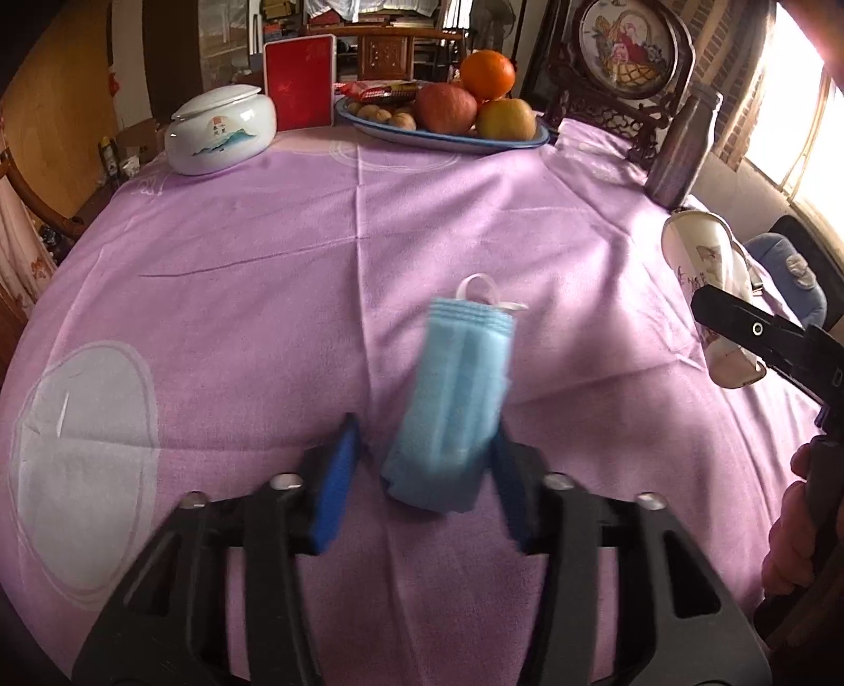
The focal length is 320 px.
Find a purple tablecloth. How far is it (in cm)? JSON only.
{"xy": [264, 254], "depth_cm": 18.5}
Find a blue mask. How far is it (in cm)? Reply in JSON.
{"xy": [454, 401], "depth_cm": 10.2}
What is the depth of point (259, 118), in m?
0.255
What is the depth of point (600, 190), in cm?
31.8
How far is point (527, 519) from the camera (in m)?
0.067
